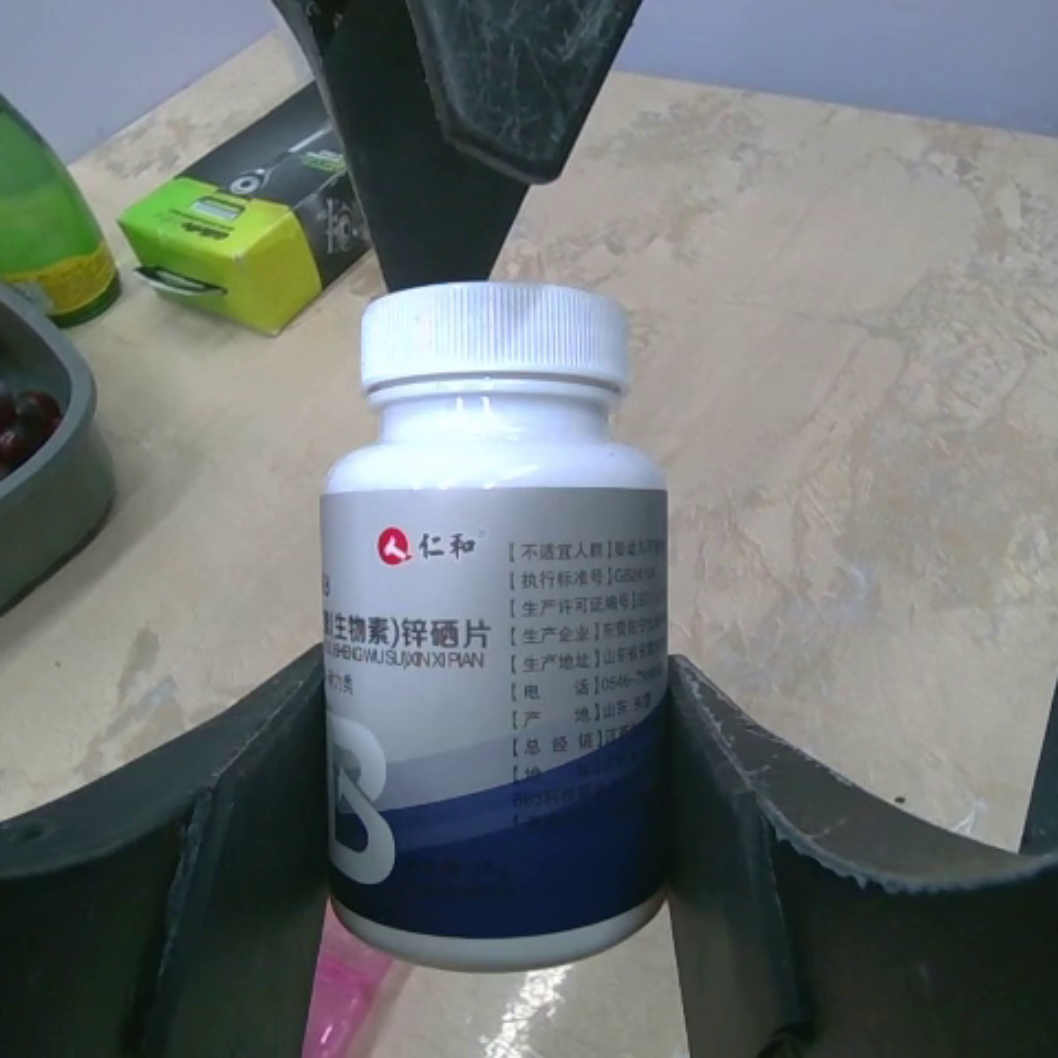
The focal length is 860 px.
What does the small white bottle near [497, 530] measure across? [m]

0.046 m

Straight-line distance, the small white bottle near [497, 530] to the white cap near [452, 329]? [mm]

27 mm

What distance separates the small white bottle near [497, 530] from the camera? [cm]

10.4 cm

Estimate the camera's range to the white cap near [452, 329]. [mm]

109 mm

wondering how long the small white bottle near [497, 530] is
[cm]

8.6 cm

